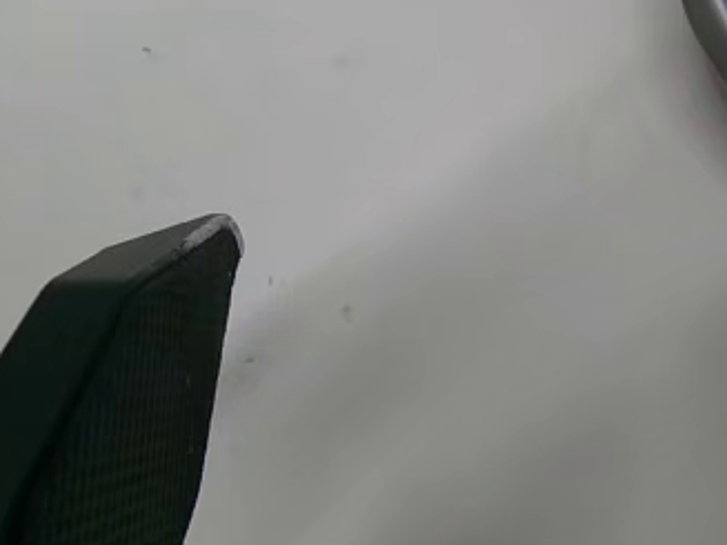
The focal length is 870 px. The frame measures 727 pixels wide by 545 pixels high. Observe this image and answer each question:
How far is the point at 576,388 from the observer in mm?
137

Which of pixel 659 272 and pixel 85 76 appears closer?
pixel 659 272

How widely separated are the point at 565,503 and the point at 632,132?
0.07m

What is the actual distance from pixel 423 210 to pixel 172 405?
3.10 inches

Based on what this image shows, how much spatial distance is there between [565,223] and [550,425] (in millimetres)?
35

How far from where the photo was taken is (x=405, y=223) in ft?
0.50

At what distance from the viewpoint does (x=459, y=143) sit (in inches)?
6.15

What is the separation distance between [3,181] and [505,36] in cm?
10.0

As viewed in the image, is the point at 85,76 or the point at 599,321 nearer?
the point at 599,321

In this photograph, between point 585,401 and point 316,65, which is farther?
point 316,65

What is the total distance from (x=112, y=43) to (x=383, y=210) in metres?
0.07

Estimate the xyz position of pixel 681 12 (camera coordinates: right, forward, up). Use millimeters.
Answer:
(60, 155, 49)

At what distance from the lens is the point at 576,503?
129 mm

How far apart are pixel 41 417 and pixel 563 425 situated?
0.294 feet

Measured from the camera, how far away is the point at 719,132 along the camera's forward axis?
5.80 inches

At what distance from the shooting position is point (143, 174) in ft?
0.55

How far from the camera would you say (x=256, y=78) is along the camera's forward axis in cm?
16.8

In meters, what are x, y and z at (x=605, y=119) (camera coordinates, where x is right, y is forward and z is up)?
(0.044, 0.152, 0.028)

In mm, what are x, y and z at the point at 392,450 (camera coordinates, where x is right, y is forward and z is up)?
(5, 139, -27)

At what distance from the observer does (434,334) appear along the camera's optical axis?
0.478ft

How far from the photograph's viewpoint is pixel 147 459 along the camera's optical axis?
0.08m
